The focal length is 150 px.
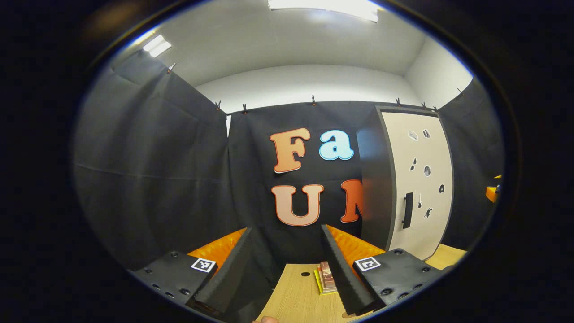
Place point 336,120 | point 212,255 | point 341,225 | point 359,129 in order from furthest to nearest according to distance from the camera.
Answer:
point 336,120
point 341,225
point 359,129
point 212,255

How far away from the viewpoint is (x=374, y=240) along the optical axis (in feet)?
1.427

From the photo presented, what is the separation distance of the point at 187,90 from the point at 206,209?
783 millimetres

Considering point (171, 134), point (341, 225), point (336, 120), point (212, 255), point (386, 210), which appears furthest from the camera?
point (336, 120)

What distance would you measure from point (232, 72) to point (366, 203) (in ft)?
8.104

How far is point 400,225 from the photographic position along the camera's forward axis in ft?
1.066

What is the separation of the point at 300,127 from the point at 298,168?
1.085 feet

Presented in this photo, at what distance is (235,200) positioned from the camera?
0.929m

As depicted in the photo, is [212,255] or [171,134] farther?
[171,134]

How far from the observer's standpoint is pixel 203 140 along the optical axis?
756mm

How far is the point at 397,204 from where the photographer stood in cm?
34.5

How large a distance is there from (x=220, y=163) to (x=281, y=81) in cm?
129.0

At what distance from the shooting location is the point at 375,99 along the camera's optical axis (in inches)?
47.23

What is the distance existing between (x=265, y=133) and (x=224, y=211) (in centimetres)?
68.1

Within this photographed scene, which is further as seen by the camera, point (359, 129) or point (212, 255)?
point (359, 129)

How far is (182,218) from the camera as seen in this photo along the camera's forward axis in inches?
19.22

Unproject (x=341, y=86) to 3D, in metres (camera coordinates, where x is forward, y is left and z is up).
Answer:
(1.308, -0.623, 0.982)

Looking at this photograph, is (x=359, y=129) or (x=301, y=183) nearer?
(x=359, y=129)

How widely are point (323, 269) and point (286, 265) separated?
1.133ft

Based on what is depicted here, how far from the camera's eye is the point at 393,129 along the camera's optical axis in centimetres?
41.6

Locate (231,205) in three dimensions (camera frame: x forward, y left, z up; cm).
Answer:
(89.9, 37.8, -32.7)

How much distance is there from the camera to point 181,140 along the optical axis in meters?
0.576

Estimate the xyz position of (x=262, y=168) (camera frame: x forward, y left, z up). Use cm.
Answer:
(97.7, 16.5, -3.6)
